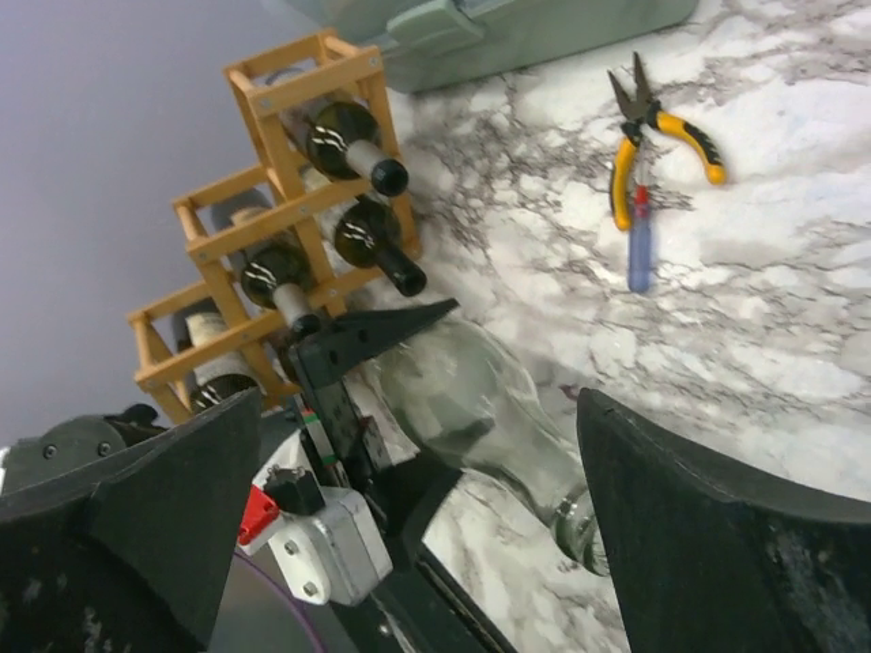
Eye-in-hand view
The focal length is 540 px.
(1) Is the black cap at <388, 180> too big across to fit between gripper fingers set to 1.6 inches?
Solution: No.
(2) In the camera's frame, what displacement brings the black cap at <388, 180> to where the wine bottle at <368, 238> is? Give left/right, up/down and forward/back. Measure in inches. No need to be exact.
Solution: 1 inch to the left; 1 inch down; 5 inches forward.
